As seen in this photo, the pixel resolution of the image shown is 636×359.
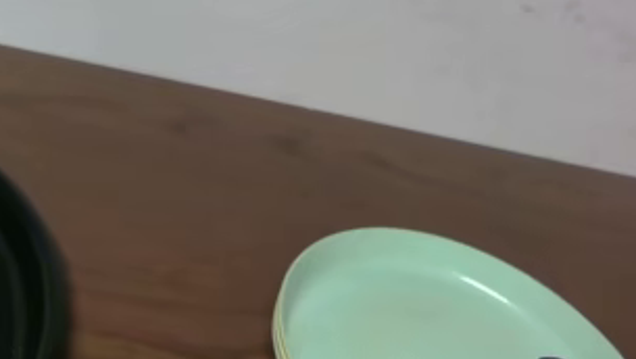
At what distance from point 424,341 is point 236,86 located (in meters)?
0.308

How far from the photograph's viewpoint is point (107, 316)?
33.2 cm

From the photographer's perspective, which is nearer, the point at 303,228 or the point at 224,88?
the point at 303,228

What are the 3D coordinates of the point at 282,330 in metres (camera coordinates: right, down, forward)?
(-0.018, 0.073, 0.331)

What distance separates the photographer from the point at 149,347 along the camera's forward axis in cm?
32.4

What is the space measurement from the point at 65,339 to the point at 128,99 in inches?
10.84

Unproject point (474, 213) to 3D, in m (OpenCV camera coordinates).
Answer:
(0.114, 0.026, 0.544)

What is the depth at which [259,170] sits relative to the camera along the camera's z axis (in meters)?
0.503

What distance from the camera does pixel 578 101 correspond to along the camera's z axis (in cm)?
66.1

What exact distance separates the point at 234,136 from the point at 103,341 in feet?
0.824

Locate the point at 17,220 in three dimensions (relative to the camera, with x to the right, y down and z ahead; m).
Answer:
(-0.164, 0.023, 0.348)

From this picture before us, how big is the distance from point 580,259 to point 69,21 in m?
0.440

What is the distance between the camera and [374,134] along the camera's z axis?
61.4cm

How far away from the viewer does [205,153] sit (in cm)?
50.1

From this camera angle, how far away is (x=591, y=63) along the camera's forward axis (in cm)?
64.4

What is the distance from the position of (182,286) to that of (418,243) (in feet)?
0.466

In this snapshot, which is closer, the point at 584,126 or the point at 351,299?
the point at 351,299

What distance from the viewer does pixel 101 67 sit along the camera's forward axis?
1.884 feet

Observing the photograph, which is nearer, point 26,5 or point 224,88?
point 26,5

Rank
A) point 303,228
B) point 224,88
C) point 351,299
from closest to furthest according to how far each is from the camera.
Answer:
1. point 351,299
2. point 303,228
3. point 224,88

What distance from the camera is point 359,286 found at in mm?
396

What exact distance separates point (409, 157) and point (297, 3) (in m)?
0.161

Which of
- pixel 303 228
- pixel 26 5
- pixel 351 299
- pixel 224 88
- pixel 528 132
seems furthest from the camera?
pixel 528 132
